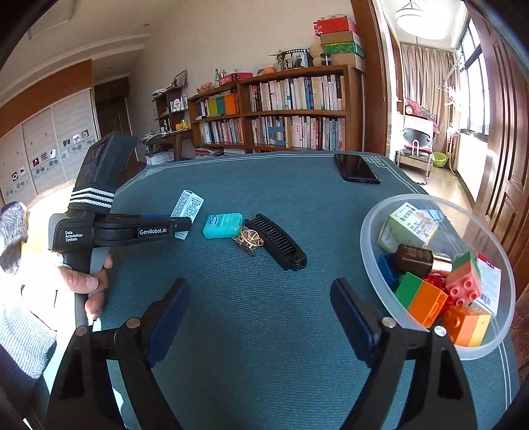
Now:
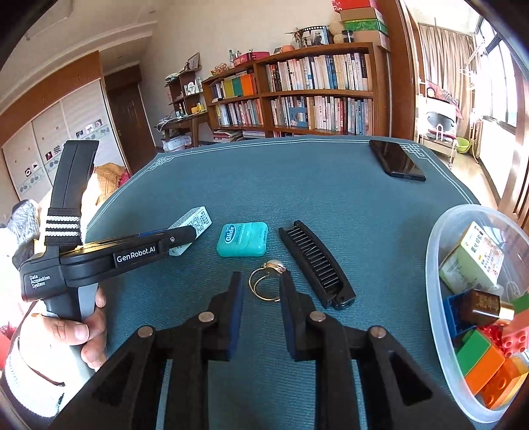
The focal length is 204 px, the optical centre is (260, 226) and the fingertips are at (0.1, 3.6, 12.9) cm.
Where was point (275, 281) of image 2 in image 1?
[247, 255]
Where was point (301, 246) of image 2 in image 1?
[262, 229]
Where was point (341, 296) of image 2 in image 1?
[295, 257]
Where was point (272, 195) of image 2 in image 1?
[247, 196]
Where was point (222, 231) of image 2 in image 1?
[207, 219]
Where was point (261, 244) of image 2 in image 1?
[237, 227]
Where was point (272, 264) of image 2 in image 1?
[244, 240]
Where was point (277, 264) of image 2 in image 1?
[248, 241]
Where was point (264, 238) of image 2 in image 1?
[239, 224]
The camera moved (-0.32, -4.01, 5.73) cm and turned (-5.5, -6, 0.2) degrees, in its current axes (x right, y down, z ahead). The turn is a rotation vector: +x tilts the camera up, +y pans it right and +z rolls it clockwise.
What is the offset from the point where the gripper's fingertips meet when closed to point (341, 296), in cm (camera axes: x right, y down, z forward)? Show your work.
Match in image 1: (295, 257)
Lens distortion: too large to triangulate
Depth ≈ 13.6 cm
Right of the camera ≈ 6.0 cm
Down from the camera ≈ 5.2 cm
Offset = (right, down, depth) − fingertips = (6.0, 5.2, 13.6) − (0.1, 3.6, 12.9) = (5.9, 1.6, 0.7) cm
Between the fingers? no
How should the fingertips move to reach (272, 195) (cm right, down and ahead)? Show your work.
Match in image 1: (247, 196)
Lens distortion: too large to triangulate
Depth ≈ 27.5 cm
Right of the camera = (x − centre x) × depth / focal length = (272 − 260) × 27.5 / 204 = 1.6 cm
Down from the camera = (y − centre y) × depth / focal length = (195 − 226) × 27.5 / 204 = -4.2 cm
Offset = (right, down, depth) − fingertips = (1.6, -4.2, 27.5) − (0.1, 3.6, 12.9) = (1.5, -7.8, 14.6) cm
Between the fingers? no
